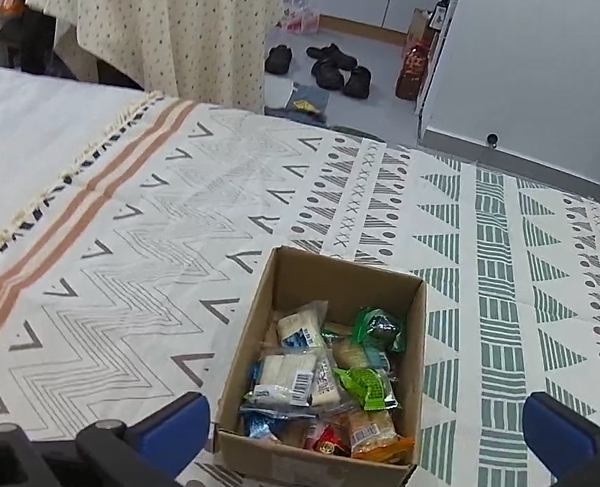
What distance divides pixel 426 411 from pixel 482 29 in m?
1.525

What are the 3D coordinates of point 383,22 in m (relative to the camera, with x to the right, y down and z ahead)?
(0.458, -1.334, 2.625)

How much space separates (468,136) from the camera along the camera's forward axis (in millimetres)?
1785

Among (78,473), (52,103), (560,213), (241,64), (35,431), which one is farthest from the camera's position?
(241,64)

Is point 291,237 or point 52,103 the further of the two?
point 52,103

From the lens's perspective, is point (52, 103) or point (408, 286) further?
point (52, 103)

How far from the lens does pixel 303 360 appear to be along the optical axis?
1.372ft

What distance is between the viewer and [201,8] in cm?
90.2

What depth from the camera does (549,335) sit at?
21.49 inches

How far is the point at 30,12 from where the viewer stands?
123.4 centimetres

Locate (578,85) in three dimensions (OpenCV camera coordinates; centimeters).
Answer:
(101.0, -61.5, 149.9)

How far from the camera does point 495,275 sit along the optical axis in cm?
62.3

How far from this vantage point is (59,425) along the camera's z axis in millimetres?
398

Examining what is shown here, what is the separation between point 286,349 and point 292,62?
6.725ft

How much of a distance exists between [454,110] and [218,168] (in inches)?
51.18

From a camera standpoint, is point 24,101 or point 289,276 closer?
point 289,276

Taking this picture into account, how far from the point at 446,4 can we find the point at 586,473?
78.24 inches

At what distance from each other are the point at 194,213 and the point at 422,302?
35.1 centimetres

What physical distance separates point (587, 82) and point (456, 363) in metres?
1.509

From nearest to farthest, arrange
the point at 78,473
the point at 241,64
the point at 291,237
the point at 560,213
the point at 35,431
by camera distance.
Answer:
the point at 78,473 → the point at 35,431 → the point at 291,237 → the point at 560,213 → the point at 241,64

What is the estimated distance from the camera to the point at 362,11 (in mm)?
2622

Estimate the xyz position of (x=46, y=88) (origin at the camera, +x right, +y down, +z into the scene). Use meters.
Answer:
(-0.559, -0.340, 0.899)

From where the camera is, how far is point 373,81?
2181mm
